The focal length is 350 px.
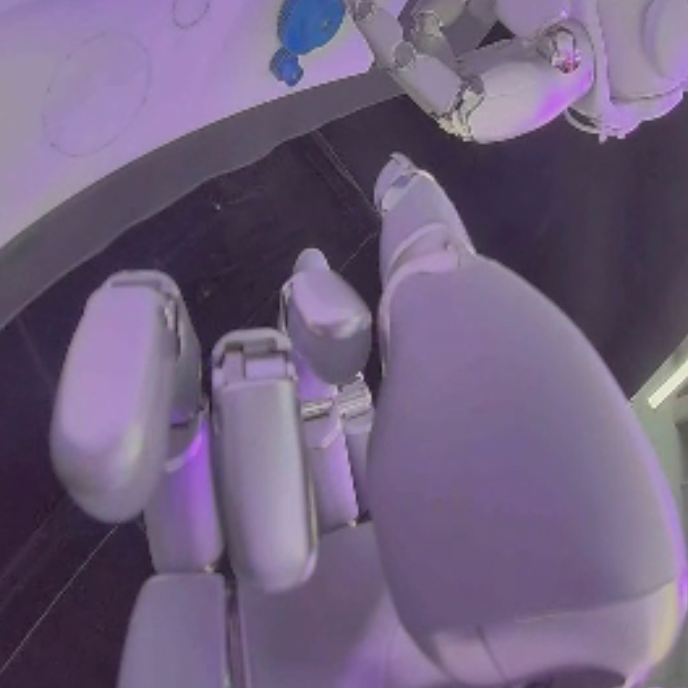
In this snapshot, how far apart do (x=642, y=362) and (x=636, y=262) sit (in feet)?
1.02

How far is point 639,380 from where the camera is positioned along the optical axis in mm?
949

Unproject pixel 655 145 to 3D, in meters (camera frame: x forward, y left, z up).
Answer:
(0.675, -0.872, 0.455)

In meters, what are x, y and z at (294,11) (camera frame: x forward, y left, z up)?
(0.198, 0.042, 0.176)

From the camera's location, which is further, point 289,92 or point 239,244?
point 239,244

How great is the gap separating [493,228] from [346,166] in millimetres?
447

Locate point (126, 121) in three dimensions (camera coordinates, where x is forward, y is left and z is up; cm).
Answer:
(18.1, 13.8, 10.3)

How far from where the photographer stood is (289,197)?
33.71 inches

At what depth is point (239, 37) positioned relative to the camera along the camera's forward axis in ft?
0.65

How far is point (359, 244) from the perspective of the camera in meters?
0.93

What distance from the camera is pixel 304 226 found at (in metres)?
0.87

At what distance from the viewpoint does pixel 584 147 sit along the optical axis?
2.502 ft

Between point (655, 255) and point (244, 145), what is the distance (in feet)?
3.80

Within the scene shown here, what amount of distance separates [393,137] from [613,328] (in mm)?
859

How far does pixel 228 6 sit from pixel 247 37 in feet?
0.11

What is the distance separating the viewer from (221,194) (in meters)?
0.80

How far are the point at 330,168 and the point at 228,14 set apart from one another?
2.409ft

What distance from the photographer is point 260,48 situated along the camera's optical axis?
0.729 ft

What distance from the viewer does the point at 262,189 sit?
0.83 meters
